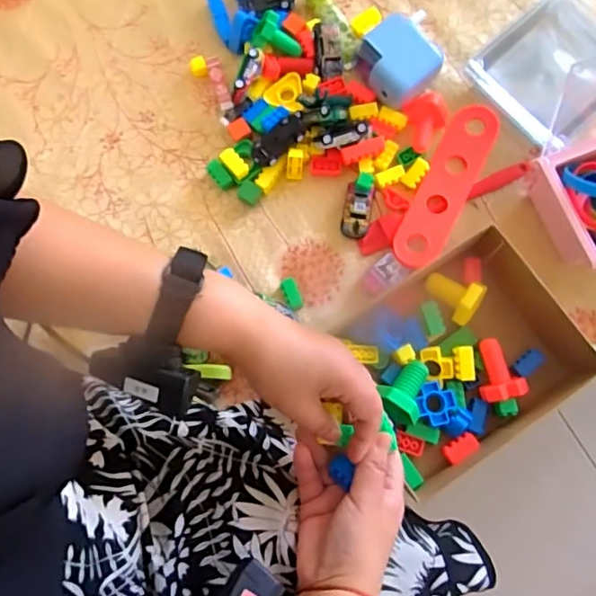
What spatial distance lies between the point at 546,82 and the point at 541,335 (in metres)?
0.287

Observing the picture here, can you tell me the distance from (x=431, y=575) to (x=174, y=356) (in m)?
0.280

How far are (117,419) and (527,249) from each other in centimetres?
45.1

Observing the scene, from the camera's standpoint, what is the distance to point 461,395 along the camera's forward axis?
544 mm

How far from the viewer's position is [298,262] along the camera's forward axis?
0.607m

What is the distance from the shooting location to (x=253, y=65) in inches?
23.53

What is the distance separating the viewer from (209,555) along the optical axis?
429 millimetres

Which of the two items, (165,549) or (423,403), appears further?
(423,403)

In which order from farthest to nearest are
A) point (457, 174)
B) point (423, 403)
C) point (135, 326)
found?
point (457, 174) → point (423, 403) → point (135, 326)

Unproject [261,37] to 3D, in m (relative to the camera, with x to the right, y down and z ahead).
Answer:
(-0.041, -0.289, 0.603)

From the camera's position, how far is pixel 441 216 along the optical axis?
603mm

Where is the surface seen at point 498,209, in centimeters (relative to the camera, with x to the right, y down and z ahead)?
(22.2, -9.8, 61.6)

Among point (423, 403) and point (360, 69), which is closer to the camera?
point (423, 403)

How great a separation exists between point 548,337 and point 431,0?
420 mm

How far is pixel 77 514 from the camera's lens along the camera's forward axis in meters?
0.353

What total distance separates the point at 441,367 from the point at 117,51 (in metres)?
0.518

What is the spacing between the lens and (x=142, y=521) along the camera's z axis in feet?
1.346

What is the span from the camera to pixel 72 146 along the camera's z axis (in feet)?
2.048

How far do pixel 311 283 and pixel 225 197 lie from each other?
13.9cm

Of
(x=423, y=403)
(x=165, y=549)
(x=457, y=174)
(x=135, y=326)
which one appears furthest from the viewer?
(x=457, y=174)

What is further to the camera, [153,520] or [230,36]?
[230,36]

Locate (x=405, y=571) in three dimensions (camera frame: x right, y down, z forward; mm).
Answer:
(86, 216, 454)

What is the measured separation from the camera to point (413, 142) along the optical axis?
0.612 m
